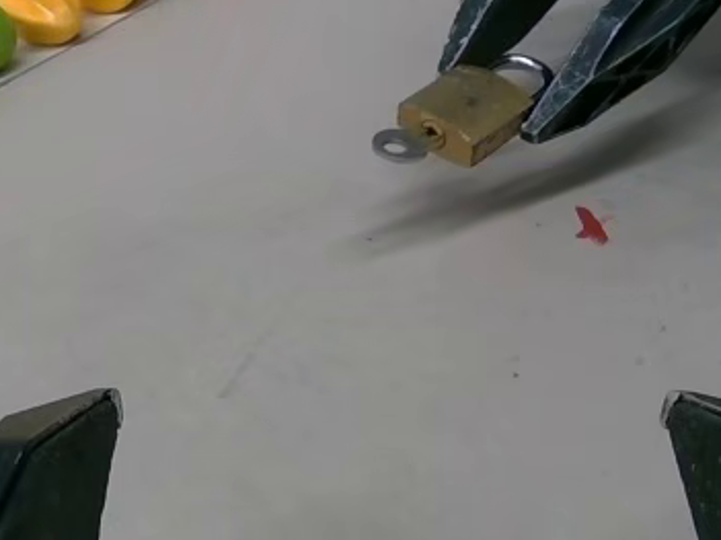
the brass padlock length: 4cm.
